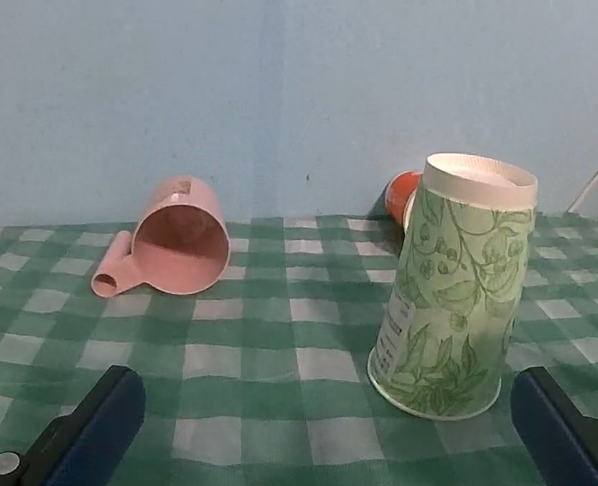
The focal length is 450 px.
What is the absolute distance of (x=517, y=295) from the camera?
8.14 inches

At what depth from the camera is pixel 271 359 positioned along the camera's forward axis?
10.58 inches

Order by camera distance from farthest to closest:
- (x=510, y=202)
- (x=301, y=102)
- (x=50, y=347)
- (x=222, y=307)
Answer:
1. (x=301, y=102)
2. (x=222, y=307)
3. (x=50, y=347)
4. (x=510, y=202)

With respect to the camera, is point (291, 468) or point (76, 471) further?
point (291, 468)

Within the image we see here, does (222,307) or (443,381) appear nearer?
(443,381)

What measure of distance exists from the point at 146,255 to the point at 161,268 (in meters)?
0.017

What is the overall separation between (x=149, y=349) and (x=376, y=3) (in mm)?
382

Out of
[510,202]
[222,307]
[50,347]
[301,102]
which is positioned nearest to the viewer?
[510,202]

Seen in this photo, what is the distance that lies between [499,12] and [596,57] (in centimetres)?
17.1

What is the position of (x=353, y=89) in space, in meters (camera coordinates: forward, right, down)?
(0.440, 0.055, -0.159)

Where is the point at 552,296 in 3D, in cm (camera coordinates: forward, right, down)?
(35.1, 22.8, 4.9)

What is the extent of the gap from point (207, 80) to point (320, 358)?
292mm

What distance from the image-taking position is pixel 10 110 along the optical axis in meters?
0.387

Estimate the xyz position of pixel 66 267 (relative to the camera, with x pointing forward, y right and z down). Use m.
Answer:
(0.356, -0.207, 0.022)

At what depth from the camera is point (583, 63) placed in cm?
45.6

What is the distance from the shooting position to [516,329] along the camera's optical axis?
1.006 ft

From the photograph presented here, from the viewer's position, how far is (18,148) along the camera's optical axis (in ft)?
1.331

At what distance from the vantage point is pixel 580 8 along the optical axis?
422 mm

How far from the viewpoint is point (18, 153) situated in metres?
0.408

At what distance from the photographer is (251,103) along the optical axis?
43.1cm

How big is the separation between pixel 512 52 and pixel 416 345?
401 mm

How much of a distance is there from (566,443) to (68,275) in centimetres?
37.1

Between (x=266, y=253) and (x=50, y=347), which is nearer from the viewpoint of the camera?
(x=50, y=347)
